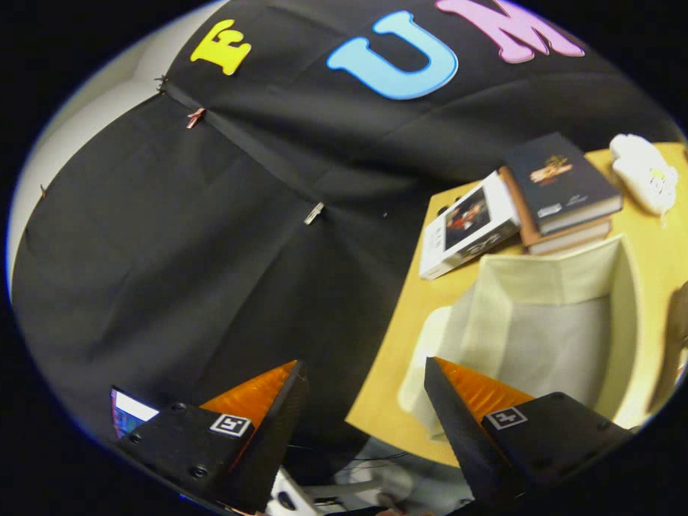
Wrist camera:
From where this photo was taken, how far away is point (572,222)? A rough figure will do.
Its depth is about 0.26 m.

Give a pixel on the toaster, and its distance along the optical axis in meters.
There isn't a toaster in this view.

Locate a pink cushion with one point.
I don't see a pink cushion.

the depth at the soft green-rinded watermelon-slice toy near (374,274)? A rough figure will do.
No soft green-rinded watermelon-slice toy in view, so I can't say.

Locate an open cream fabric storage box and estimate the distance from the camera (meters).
(552,322), 0.26 m

